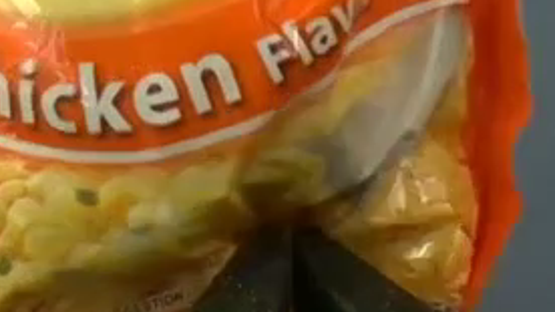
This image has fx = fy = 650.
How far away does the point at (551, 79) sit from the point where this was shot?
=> 127 millimeters
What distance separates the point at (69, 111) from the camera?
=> 87 millimeters
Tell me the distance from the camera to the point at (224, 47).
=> 87 millimeters
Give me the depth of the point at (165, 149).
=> 90 millimeters
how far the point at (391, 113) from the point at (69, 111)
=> 47 millimeters
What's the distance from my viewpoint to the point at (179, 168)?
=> 91 millimeters
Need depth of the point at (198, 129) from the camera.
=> 90 millimeters
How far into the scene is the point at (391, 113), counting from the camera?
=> 99 millimeters
